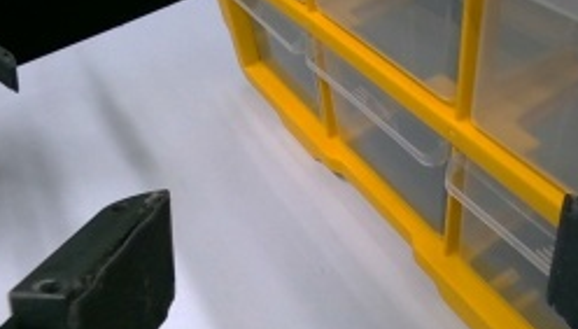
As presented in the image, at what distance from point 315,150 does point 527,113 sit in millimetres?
202

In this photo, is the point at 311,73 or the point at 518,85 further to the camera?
the point at 311,73

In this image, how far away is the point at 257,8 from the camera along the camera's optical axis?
0.349m

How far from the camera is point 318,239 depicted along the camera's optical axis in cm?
32.5

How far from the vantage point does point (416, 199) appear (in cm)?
28.7

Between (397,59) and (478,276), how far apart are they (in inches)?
4.70

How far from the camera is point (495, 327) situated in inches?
9.38

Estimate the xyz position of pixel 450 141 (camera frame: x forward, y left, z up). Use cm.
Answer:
(21.3, -6.9, 1.0)

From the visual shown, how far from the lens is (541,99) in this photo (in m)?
0.164

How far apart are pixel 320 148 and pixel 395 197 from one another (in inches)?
2.81

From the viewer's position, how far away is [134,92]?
0.486m

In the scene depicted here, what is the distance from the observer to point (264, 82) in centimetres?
42.1

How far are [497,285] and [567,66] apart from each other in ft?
0.439

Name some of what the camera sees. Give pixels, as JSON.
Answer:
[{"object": "bottom-row drawers", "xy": [402, 152]}]

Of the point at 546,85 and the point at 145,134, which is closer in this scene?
the point at 546,85

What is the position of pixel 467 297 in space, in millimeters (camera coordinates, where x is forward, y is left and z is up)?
(252, -91, -68)

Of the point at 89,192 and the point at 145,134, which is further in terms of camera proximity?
the point at 145,134

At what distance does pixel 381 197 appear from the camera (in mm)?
312
